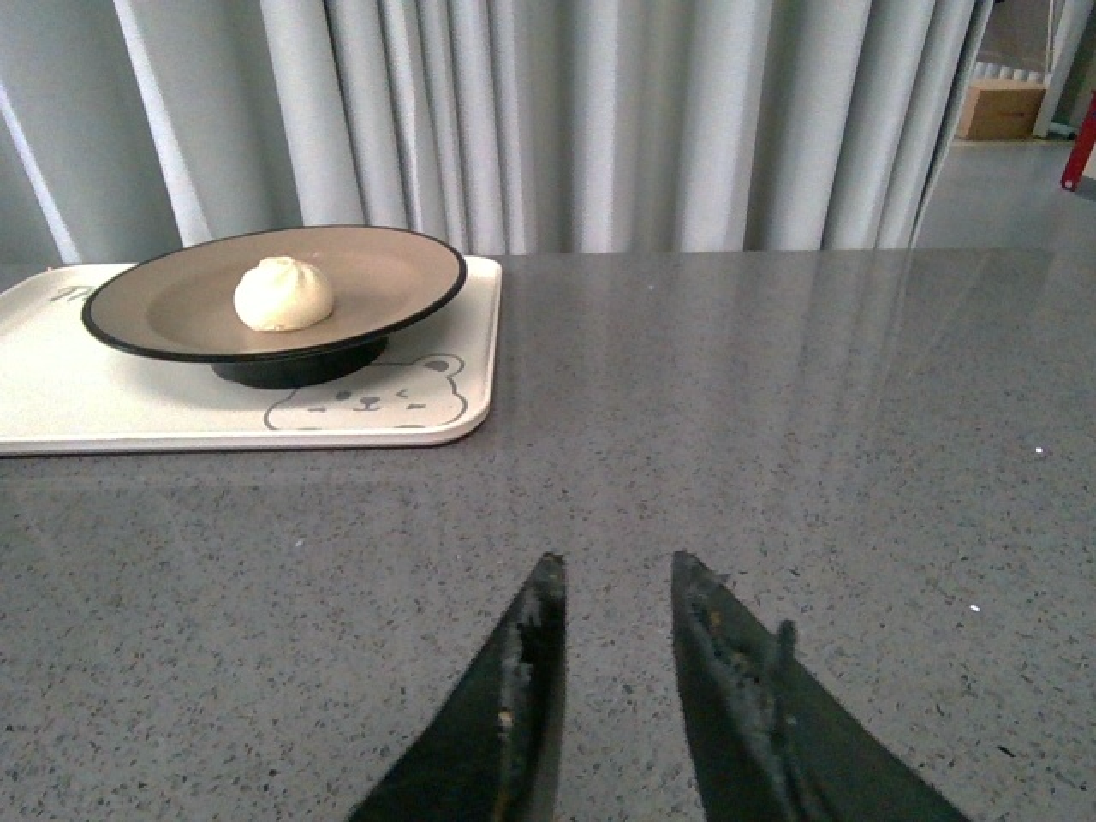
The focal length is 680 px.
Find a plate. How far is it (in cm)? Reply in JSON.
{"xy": [165, 309], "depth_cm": 43.0}
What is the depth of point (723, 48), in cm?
55.6
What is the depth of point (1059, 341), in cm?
47.0
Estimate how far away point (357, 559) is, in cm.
29.0
